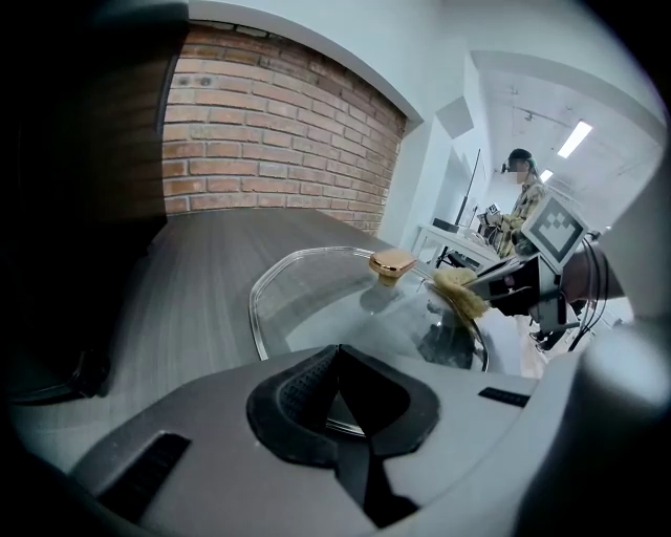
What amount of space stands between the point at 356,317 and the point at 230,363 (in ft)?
0.44

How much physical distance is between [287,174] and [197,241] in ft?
1.49

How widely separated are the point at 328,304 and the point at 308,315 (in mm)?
30

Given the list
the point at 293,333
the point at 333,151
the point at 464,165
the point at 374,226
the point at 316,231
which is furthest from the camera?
the point at 464,165

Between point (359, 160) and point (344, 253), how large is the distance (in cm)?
68.1

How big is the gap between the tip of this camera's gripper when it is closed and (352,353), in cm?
1.6

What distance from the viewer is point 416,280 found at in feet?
0.91

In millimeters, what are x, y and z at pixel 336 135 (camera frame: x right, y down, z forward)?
(-5, -593, 597)

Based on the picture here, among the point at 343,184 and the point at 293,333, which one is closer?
the point at 293,333

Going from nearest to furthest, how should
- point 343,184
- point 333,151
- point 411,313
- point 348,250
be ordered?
point 411,313 → point 348,250 → point 333,151 → point 343,184

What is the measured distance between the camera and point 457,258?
171.8 cm

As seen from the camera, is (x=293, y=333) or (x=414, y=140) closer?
(x=293, y=333)

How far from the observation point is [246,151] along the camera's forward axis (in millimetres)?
434

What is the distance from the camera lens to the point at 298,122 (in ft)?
1.56

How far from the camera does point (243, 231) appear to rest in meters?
0.34

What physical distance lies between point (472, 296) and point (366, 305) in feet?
0.50

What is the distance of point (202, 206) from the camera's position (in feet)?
1.41

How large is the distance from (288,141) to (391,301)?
65.9 cm

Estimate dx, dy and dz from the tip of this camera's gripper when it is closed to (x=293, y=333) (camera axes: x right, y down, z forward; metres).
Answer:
(-0.050, 0.011, 0.033)

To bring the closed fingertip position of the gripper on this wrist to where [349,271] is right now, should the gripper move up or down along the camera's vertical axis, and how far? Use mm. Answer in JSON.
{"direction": "up", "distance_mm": 46}

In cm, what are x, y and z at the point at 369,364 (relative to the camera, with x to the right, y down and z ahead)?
(1.8, 5.4, 7.8)

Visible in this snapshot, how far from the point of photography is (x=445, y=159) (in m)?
0.92

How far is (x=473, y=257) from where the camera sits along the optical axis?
836mm

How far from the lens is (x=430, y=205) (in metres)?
1.06

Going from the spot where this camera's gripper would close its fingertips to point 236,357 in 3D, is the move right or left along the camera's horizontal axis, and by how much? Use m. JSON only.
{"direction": "left", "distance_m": 0.092}

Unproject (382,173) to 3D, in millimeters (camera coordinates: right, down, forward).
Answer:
(281, -582, 886)
